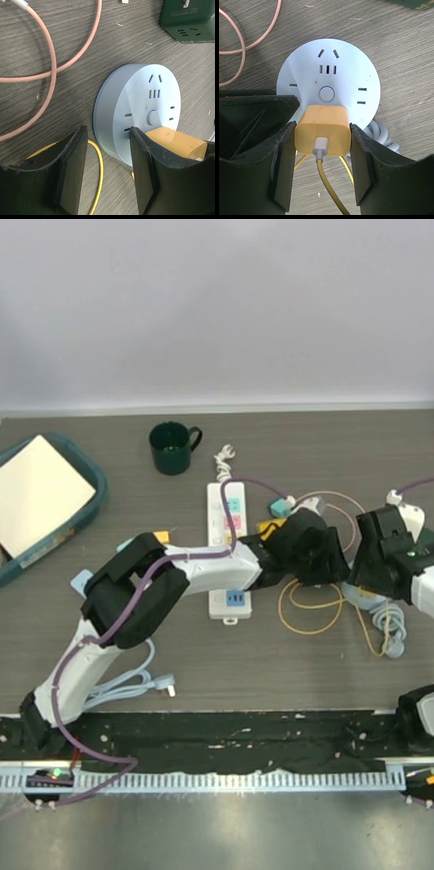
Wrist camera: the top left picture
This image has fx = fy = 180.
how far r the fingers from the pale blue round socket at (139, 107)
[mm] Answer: 34 mm
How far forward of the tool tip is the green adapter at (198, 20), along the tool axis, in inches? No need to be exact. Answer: 3 in
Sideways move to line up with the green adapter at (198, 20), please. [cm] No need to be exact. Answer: right: 9 cm
